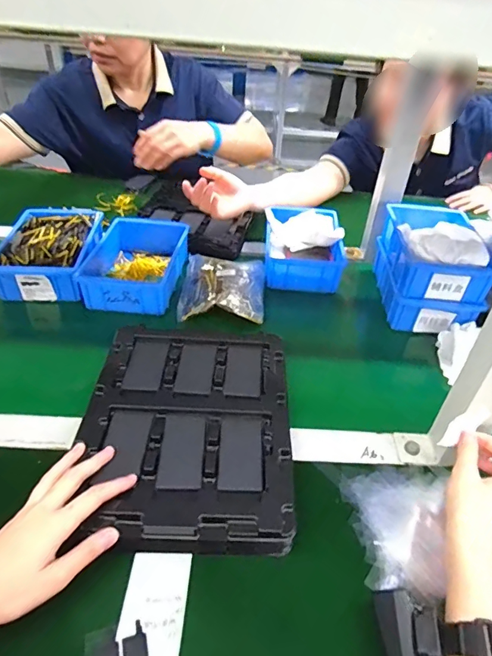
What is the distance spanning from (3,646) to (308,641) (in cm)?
24.2

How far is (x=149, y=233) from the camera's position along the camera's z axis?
0.822 meters

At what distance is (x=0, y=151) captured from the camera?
0.893m

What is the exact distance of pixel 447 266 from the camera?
0.613 m

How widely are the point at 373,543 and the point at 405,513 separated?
50 mm

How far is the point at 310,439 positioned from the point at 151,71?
957mm

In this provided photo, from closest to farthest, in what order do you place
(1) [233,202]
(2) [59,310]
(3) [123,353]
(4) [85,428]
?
(4) [85,428]
(3) [123,353]
(2) [59,310]
(1) [233,202]

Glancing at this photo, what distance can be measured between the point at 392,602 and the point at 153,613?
196 mm

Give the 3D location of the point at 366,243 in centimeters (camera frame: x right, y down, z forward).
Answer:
(23.3, -16.3, 83.0)

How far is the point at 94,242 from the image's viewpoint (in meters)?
0.743

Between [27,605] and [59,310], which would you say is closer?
[27,605]

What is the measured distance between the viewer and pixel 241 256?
87.0cm

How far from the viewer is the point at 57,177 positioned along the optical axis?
108.6cm

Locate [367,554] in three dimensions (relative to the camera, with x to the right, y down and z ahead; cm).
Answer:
(11.6, 21.5, 41.3)

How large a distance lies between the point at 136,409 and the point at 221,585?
199mm

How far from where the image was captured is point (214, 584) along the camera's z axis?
39.0 cm

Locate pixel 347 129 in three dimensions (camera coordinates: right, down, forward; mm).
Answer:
(266, -518, 1126)

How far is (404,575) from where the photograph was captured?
39.8 centimetres

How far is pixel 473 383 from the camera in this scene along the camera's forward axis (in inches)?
16.71

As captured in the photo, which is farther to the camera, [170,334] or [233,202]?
[233,202]

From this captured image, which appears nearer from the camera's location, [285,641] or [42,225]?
[285,641]

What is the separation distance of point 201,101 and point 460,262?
0.750 metres

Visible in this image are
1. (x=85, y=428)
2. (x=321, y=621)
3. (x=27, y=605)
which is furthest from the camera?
(x=85, y=428)
